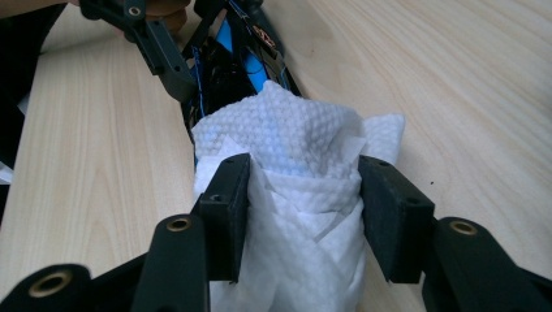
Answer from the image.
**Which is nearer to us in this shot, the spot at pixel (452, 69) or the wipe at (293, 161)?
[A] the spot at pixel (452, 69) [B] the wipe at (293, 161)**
B

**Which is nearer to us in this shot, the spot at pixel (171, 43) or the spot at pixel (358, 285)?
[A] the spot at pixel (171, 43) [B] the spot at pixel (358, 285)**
B

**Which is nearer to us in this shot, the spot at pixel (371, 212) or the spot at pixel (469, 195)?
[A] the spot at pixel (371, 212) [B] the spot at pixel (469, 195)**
A

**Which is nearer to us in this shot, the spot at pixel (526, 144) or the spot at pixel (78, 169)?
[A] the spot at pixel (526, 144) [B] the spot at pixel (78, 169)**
A

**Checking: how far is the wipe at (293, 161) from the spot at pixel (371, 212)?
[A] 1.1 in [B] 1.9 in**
A

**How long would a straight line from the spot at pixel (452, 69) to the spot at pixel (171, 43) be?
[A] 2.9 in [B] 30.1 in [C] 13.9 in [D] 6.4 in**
D

